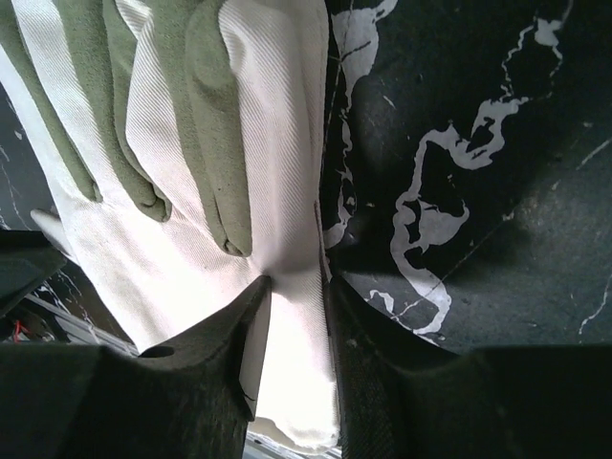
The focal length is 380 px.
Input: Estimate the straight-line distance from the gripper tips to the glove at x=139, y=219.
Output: 6.9 cm
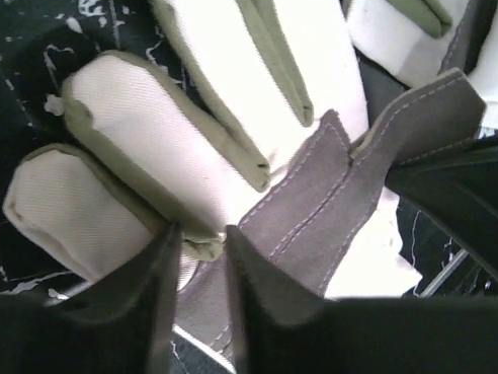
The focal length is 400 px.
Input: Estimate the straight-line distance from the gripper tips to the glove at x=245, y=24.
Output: 7.4 cm
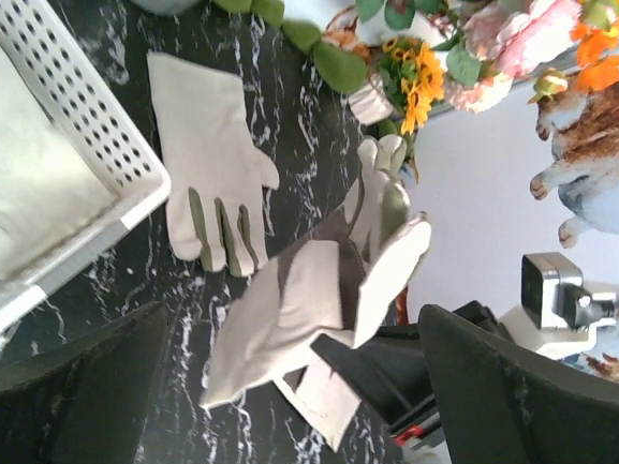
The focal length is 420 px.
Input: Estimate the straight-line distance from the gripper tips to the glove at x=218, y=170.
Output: 39.7 cm
